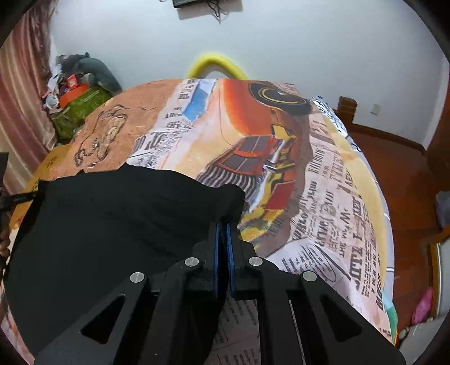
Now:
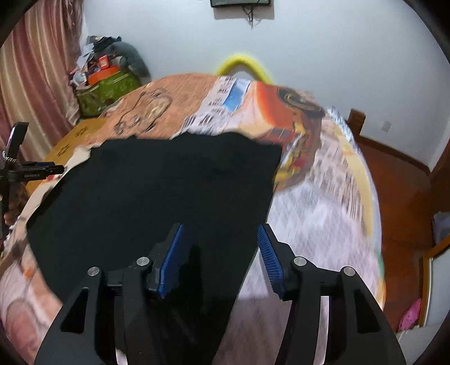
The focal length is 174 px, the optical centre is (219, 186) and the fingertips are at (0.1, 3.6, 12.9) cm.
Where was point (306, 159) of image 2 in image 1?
[293, 182]
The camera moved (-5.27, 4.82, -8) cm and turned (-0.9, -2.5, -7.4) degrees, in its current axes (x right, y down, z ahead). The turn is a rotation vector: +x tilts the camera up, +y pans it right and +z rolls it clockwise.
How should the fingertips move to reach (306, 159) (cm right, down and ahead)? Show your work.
Same point in image 1: (293, 182)
Lens distortion: too large to triangulate
Depth ≈ 25.7 cm
Right of the camera ≈ 14.2 cm
Down from the camera ≈ -4.4 cm
Offset = (right, down, depth) − fingertips = (14.2, -4.4, 25.7) − (0.1, 3.6, 12.9) = (14.1, -8.0, 12.8) cm
Between the fingers? no
